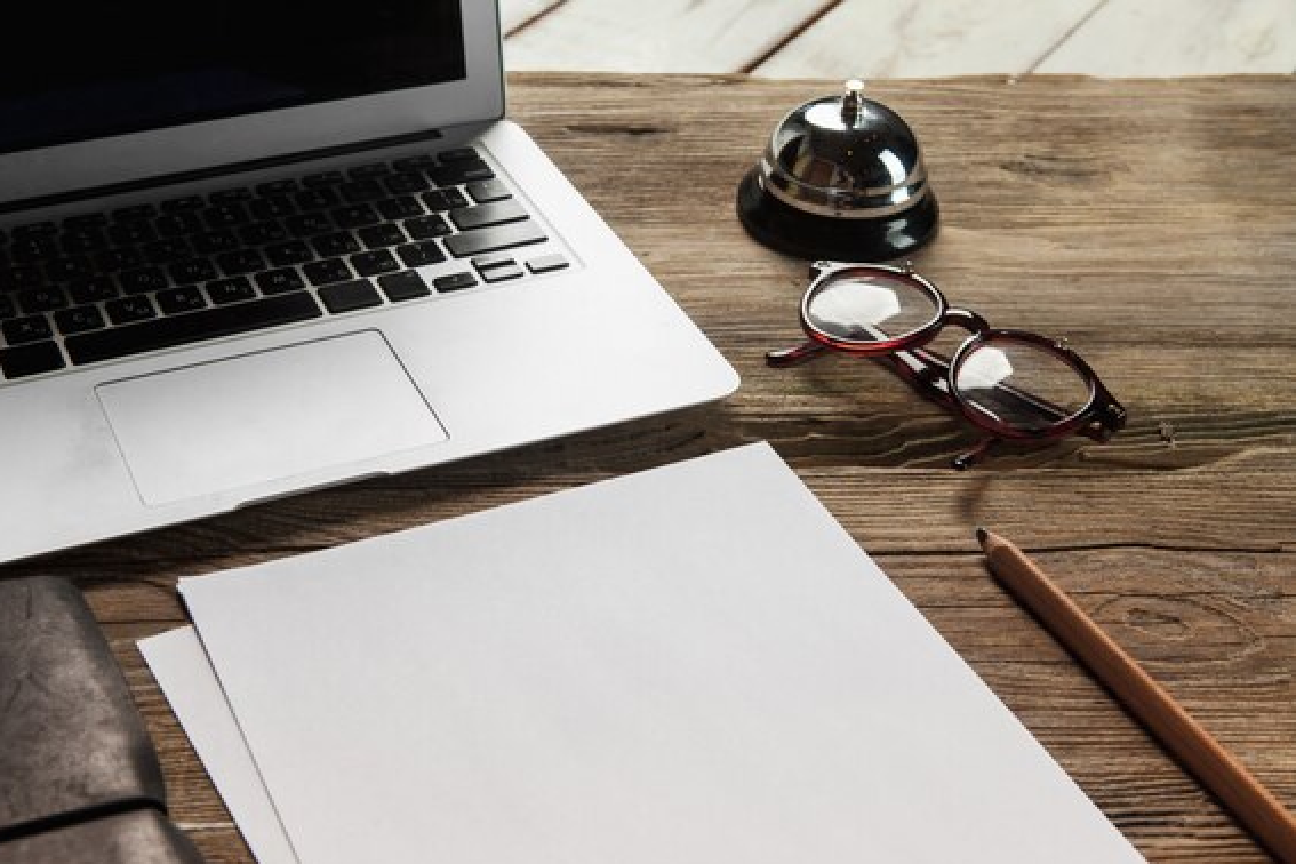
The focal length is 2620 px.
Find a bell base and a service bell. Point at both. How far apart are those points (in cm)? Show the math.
Bell base: pixel (830, 229), depth ≈ 102.4 cm
Service bell: pixel (840, 184), depth ≈ 101.8 cm
Offset in the image plane ≈ 1.7 cm
Depth offset = 102.4 - 101.8 = 0.6 cm
Distance = √(offset in the image plane² + depth offset²) = √(1.7² + 0.6²) = 1.8 cm
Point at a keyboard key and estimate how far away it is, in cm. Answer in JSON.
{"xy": [190, 328], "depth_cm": 95.0}
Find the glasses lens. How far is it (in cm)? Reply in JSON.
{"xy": [869, 309], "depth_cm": 98.1}
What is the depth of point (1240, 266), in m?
1.040
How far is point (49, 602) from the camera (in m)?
0.822
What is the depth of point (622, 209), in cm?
106.4
